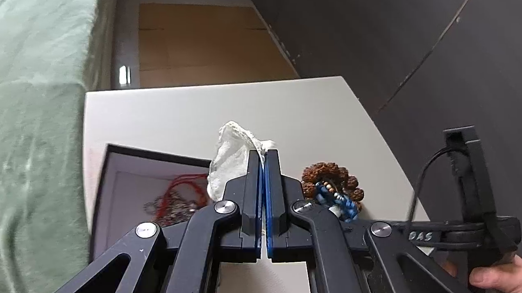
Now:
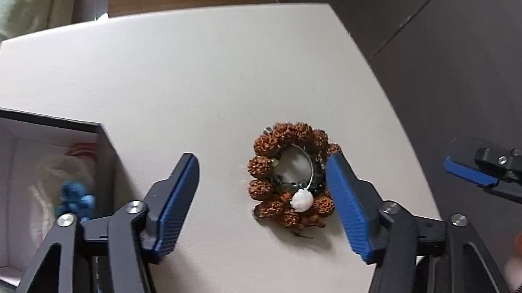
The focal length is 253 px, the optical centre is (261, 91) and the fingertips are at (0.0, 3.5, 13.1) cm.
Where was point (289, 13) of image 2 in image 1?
[310, 85]
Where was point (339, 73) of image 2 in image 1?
[352, 129]
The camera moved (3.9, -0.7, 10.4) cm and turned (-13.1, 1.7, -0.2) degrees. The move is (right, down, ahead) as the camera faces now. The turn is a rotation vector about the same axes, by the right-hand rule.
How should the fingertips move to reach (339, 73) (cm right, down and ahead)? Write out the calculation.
Match in image 1: (352, 129)
Lens distortion: small
Without the rotation = (352, 129) rotated by (13.1, -1.7, 0.2) degrees = (343, 71)
Shift in x = 343 - 339 = 4 px, too small to triangulate
Estimated depth ≈ 28.8 cm
Right of the camera ≈ 9.3 cm
Down from the camera ≈ -2.1 cm
Offset = (right, down, depth) - fingertips = (9.3, -2.1, 28.8) - (0.0, 3.5, 13.1) = (9.3, -5.6, 15.7) cm
Between the fingers? no
